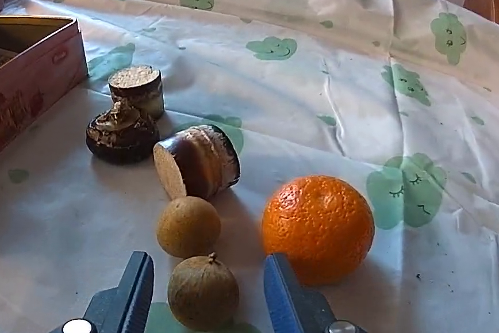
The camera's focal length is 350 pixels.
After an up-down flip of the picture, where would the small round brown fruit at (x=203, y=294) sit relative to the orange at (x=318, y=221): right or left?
Left
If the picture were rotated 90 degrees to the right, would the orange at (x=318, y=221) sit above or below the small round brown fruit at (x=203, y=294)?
Below
